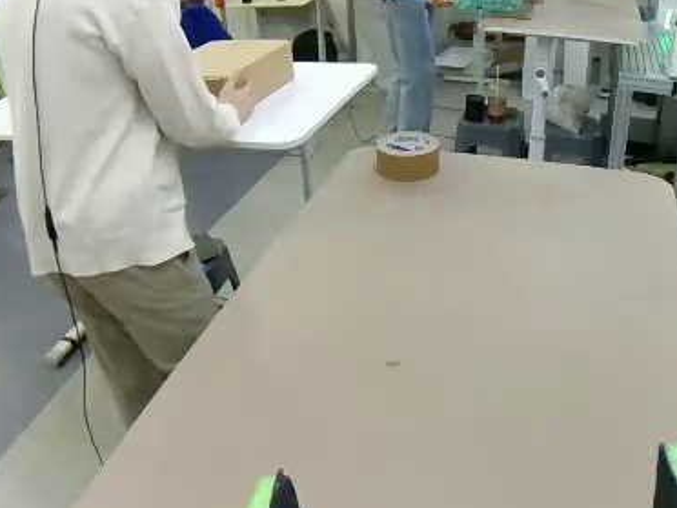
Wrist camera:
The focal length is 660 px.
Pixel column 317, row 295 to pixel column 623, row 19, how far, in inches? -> 80.2 inches
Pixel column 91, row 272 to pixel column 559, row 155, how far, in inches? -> 78.5 inches
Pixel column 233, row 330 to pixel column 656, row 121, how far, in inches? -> 103.5 inches
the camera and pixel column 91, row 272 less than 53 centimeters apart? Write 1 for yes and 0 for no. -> 0
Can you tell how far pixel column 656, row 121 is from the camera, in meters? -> 2.766 meters
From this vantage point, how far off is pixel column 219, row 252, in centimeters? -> 186.6 centimeters
